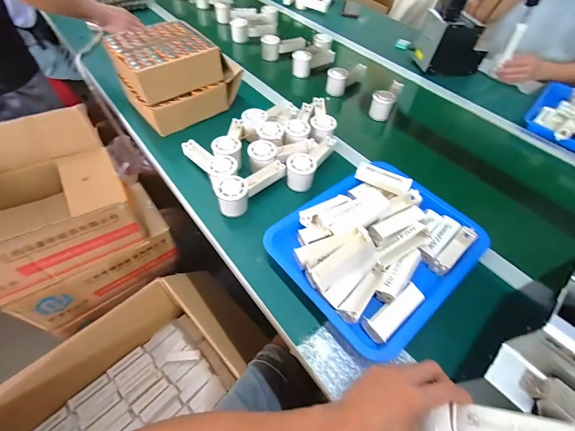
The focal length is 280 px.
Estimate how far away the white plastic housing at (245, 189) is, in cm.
53.9
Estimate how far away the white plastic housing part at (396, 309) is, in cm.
41.1
